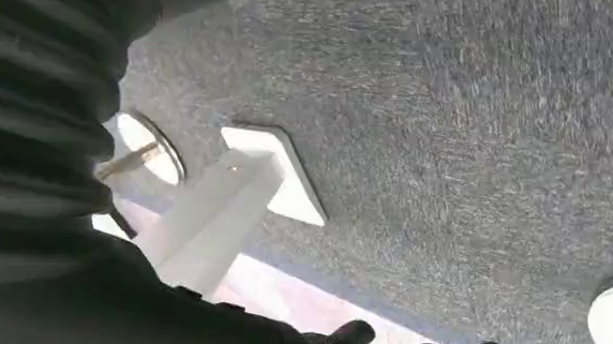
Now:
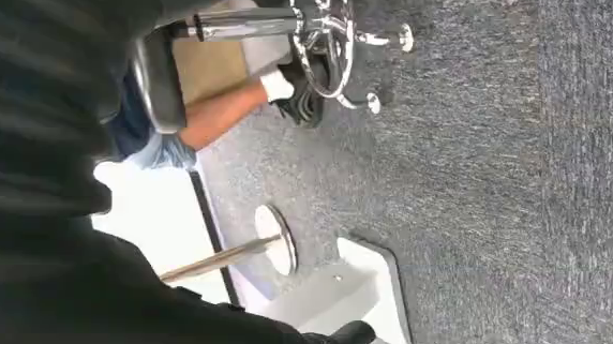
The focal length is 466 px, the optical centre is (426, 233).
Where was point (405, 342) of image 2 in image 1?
[319, 215]
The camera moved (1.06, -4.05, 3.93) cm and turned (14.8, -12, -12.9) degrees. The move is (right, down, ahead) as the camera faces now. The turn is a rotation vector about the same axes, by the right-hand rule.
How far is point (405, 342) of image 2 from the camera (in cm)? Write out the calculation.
Same point in image 1: (319, 215)
Lens distortion: small
Without the rotation = (319, 215) rotated by (-14.8, 12, 12.9) degrees = (410, 323)
Disparity in y = 323 - 342 = -19 px
Pixels from centre = 323 - 233 = 90 px
Depth = (focal length × move down - pixels from centre × move ahead) / disparity = (466 × (-4.05) - 90 × 3.93) / (-19) = (-1887.3 - 353.7) / (-19) = -2241 / (-19) = 117.9 cm
